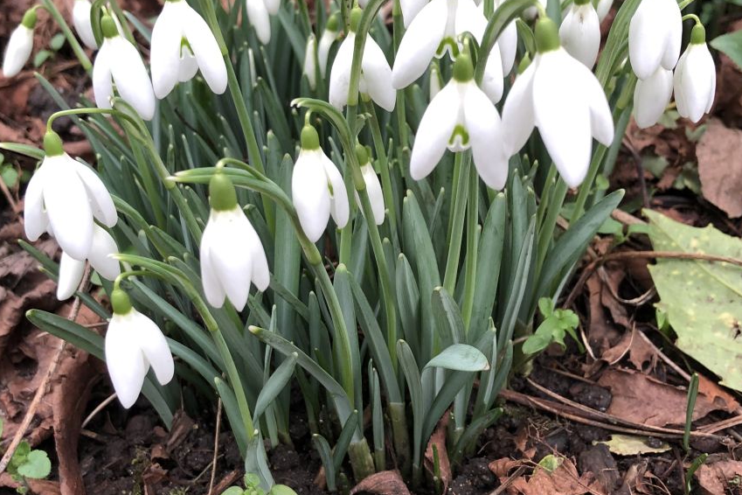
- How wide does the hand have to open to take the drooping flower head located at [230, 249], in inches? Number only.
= 0.6
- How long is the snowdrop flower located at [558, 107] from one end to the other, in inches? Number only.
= 1.5
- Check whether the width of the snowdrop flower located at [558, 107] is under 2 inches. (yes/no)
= Yes
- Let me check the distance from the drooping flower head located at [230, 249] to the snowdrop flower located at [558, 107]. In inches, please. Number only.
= 3.5
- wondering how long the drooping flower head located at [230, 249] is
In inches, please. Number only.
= 1.4
